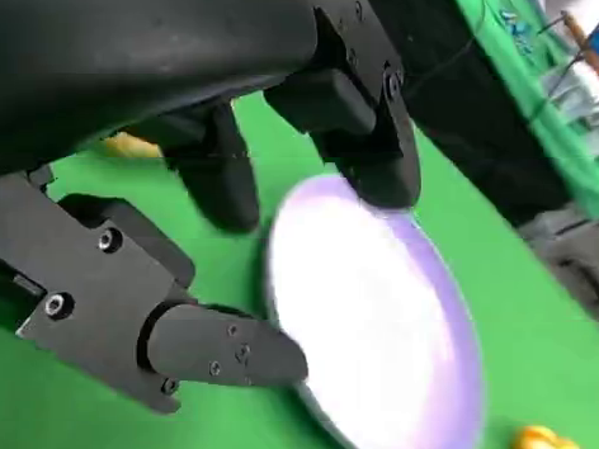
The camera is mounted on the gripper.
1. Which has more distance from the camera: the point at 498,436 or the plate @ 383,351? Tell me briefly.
The point at 498,436, by depth.
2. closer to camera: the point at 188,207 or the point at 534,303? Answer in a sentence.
The nearer one is the point at 188,207.
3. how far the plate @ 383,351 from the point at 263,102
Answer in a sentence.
They're about 202 millimeters apart.
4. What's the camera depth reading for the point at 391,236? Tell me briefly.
Estimated at 385 millimeters.
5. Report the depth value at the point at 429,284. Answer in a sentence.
The camera is 384 millimeters from the point at 429,284.
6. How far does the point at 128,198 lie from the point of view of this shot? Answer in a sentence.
It's 250 millimeters away.
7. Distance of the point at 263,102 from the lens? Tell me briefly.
380 millimeters, roughly.
